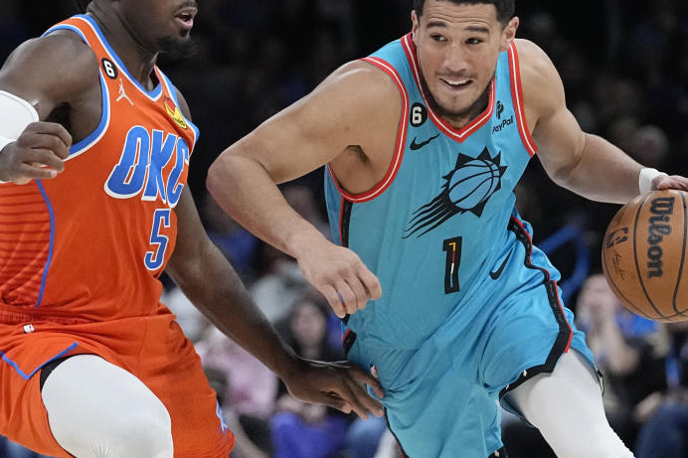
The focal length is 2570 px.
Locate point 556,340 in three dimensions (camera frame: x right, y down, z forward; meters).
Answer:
(0.63, 0.33, 7.60)

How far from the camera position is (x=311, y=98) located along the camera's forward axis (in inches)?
294

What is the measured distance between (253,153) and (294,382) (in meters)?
1.24

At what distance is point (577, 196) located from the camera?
56.2 ft

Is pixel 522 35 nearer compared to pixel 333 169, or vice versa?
pixel 333 169

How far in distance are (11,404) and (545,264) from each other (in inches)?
81.9

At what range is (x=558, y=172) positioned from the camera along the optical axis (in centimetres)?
863

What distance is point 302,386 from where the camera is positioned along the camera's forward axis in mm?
8345

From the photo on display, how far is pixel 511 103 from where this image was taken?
7.97 metres

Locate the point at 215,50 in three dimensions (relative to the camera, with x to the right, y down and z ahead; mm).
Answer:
(-1070, -1487, 21332)

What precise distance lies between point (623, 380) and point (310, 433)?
1.80m

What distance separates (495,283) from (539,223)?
814cm

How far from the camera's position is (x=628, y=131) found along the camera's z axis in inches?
691

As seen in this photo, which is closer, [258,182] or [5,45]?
[258,182]

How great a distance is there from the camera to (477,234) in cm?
795

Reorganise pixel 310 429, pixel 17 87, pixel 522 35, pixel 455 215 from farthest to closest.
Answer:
pixel 522 35
pixel 310 429
pixel 455 215
pixel 17 87

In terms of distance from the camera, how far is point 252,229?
23.8 ft

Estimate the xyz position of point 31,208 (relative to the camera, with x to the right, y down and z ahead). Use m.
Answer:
(-0.88, -0.06, 7.22)

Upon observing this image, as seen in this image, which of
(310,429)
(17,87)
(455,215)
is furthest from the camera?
(310,429)

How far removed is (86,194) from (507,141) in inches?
57.3

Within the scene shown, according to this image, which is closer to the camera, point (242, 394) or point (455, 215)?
point (455, 215)

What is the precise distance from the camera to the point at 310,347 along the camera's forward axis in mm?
14684

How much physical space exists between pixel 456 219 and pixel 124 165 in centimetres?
118
